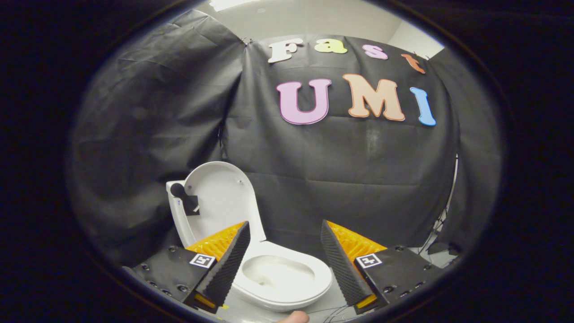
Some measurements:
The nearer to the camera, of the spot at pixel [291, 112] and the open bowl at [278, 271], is the open bowl at [278, 271].
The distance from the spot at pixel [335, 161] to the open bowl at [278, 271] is 600 millimeters.
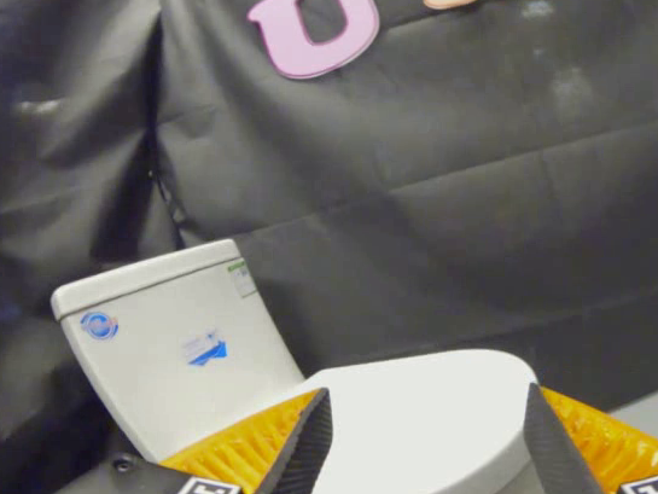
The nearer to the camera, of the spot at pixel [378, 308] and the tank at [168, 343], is the tank at [168, 343].
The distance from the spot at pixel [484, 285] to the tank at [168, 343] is 562 millimeters.
